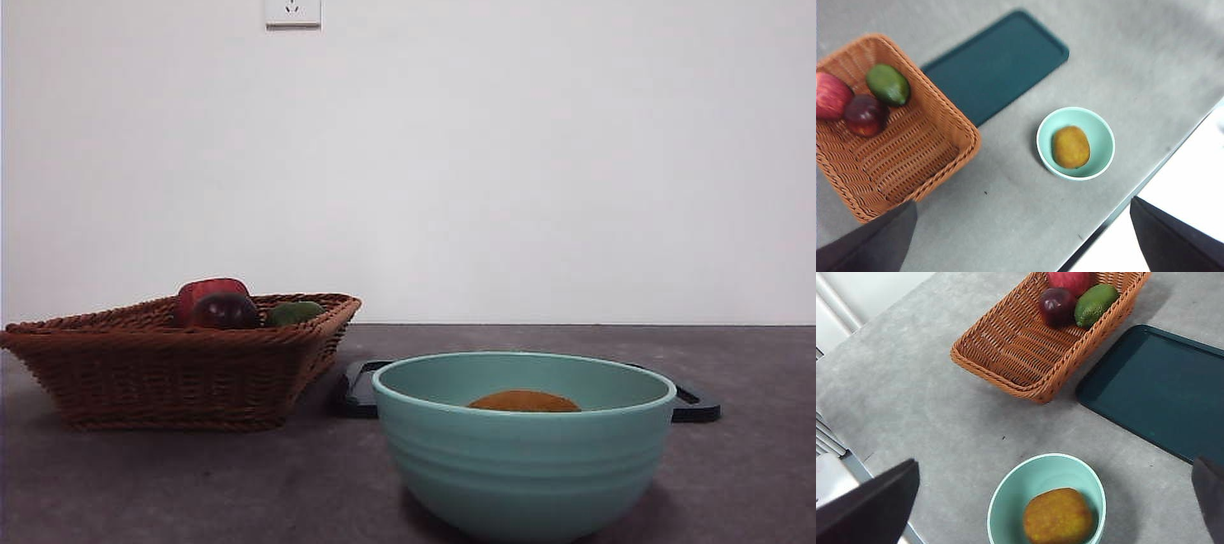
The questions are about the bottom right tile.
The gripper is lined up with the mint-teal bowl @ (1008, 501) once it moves 5.2 cm to the left and 19.7 cm down.
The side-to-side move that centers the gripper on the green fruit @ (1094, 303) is 5.7 cm to the right.
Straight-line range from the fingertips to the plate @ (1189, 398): 37.5 cm.
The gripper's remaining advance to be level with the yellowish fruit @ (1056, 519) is 19.1 cm.
